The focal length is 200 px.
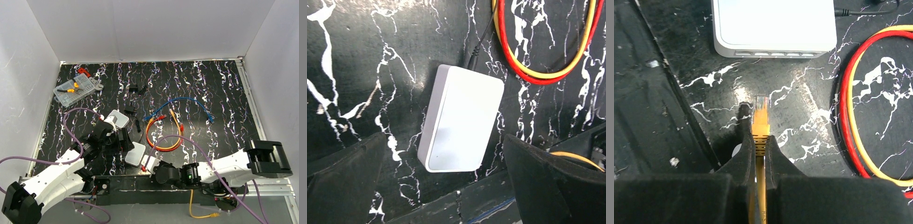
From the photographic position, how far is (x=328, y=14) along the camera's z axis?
13.7 cm

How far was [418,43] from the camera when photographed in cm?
17.6

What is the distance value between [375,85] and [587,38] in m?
0.285

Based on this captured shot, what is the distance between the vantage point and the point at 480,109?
0.665ft

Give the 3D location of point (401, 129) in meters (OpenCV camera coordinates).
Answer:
(-0.052, 0.017, 0.190)

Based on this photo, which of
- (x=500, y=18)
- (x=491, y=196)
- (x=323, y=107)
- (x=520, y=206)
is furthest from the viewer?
(x=491, y=196)

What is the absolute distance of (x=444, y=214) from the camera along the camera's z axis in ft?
0.837

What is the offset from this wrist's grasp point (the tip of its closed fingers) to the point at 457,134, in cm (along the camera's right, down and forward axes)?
(1.0, 0.2, 4.8)

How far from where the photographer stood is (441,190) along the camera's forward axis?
239mm

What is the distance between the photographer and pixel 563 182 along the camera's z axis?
7.5 centimetres

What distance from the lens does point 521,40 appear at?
23.6 cm

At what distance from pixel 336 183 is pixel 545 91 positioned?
0.900ft

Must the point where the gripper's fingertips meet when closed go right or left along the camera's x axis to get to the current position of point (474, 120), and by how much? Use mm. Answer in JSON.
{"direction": "right", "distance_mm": 27}

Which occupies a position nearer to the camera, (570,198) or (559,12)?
(570,198)

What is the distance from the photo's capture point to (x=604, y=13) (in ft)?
0.997

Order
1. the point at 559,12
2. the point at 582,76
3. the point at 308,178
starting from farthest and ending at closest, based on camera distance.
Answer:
the point at 582,76 → the point at 559,12 → the point at 308,178

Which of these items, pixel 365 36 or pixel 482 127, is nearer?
pixel 365 36

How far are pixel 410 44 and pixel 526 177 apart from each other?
0.447 ft

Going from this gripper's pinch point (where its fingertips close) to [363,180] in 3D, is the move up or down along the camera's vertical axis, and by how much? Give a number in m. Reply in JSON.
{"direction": "down", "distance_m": 0.018}

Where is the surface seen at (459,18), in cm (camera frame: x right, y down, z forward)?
(0.3, -8.7, 18.9)

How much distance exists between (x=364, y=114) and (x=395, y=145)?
43 millimetres

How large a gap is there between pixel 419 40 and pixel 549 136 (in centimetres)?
25.2

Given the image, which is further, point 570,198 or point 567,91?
point 567,91

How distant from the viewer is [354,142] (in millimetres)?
171

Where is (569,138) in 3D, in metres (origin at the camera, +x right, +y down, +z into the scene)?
(0.196, 0.046, 0.357)

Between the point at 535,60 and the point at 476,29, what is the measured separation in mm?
97

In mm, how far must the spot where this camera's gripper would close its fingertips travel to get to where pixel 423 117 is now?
57
